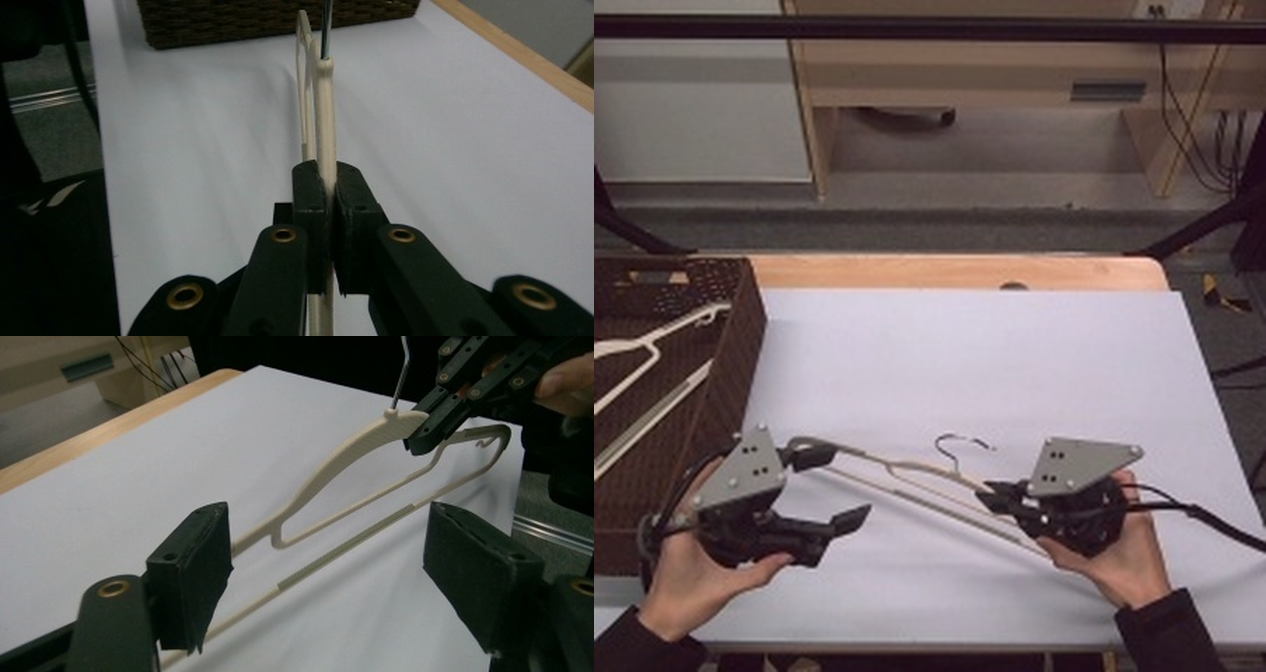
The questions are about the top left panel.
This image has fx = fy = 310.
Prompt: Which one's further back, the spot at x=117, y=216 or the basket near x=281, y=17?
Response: The basket near x=281, y=17

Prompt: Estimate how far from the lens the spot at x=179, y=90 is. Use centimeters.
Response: 31.1 cm

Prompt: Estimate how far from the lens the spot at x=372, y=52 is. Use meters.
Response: 0.385 m

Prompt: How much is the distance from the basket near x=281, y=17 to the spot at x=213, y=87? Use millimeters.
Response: 128 mm

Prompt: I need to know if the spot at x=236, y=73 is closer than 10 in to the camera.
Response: No

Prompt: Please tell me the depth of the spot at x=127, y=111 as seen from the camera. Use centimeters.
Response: 28.8 cm

